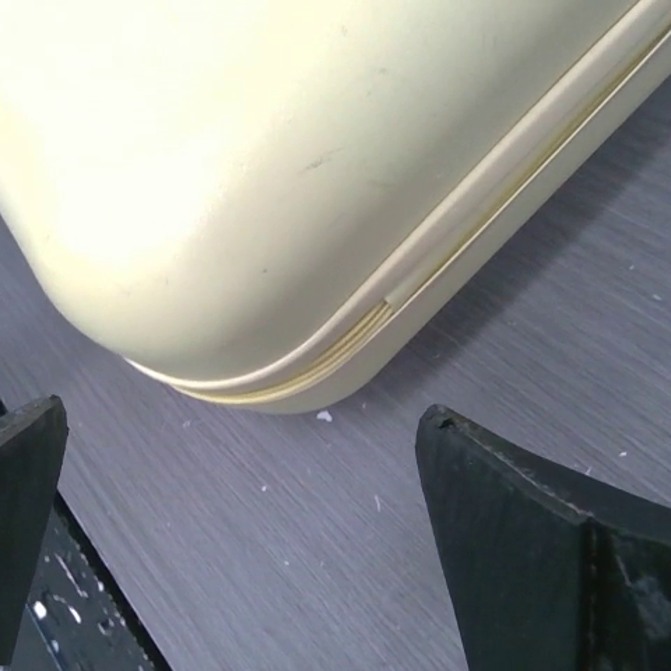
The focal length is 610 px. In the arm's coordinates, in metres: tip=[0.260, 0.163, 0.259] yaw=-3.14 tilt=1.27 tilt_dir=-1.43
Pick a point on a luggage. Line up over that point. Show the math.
Luggage: pixel (263, 164)
Going straight down, the gripper lands at: (410, 507)
Gap right in the picture ≈ -0.004 m
Gap up in the picture ≈ 0.095 m
Picture right, in the arm's axes = (cos(yaw), sin(yaw)) = (cos(-3.14), sin(-3.14)) = (-1.000, -0.002)
Picture up, in the arm's axes = (-sin(yaw), cos(yaw)) = (0.002, -1.000)
Move = gap right × picture right + gap up × picture up = -0.004 × (-1.000, -0.002) + 0.095 × (0.002, -1.000) = (0.004, -0.095) m
Goal = tip + move = (0.260, 0.163) + (0.004, -0.095) = (0.264, 0.068) m
Length of the move = √(0.004² + (-0.095)²) = 0.095 m
Lined up to begin with (within 0.02 m)? 0.095 ≥ 0.02, so no
